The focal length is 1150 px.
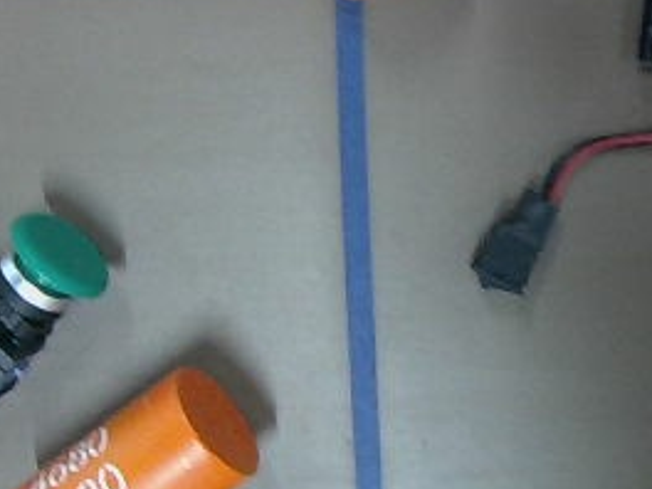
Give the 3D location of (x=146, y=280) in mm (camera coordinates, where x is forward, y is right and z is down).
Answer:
(440, -65, 13)

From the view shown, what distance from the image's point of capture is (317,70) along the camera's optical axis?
1.371 ft

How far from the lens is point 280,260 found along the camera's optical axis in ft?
1.42

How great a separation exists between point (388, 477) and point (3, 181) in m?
0.18

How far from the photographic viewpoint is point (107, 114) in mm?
432

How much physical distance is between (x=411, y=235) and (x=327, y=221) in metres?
0.03

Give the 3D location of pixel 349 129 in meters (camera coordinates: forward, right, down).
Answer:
(0.420, 0.009, -0.042)

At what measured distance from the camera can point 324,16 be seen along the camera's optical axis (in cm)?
41.4

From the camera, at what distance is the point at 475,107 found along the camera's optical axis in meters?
0.41

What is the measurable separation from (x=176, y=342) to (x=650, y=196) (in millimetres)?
185

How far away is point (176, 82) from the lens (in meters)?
0.43

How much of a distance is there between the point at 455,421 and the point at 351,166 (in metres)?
0.10

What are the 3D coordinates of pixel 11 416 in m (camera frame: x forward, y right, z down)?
(0.456, -0.117, 0.064)

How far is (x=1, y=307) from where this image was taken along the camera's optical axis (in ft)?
1.36

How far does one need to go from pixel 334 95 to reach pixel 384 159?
0.096ft

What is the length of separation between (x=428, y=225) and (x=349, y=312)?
44mm

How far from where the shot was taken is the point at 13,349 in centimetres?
42.3

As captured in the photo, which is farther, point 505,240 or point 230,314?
point 230,314

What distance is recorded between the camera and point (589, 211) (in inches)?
16.23

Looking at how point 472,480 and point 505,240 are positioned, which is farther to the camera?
point 472,480
